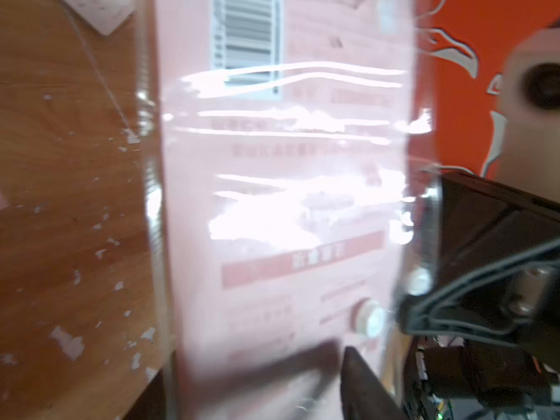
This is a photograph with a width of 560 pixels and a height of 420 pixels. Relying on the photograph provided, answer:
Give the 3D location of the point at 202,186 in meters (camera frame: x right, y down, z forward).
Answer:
(-0.016, -0.005, 0.060)

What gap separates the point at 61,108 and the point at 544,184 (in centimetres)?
29.6

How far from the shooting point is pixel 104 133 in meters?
0.205

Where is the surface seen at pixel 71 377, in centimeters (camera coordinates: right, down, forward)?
(-11.1, 8.3, 14.7)

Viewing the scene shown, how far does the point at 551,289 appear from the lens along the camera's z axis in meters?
0.151

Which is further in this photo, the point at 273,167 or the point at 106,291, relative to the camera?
the point at 106,291

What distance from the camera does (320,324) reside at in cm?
8.9

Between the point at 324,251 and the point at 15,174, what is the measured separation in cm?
18.4

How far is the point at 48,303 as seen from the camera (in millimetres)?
149

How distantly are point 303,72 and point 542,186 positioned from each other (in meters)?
0.161

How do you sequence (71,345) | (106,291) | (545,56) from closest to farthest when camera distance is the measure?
(545,56) < (71,345) < (106,291)

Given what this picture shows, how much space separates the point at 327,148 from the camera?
74 millimetres

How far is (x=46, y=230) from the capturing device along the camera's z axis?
159mm

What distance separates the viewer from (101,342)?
16.2 centimetres

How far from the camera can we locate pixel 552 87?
0.131 meters

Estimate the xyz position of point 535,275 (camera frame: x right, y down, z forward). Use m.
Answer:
(0.122, 0.029, 0.147)

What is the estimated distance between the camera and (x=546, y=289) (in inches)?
5.80

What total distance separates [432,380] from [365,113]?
482 mm

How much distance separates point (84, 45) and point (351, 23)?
24.0 cm

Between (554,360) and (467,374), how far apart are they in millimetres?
306

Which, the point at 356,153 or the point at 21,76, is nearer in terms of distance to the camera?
the point at 356,153

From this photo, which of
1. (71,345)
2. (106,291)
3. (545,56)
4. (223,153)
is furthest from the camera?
(106,291)
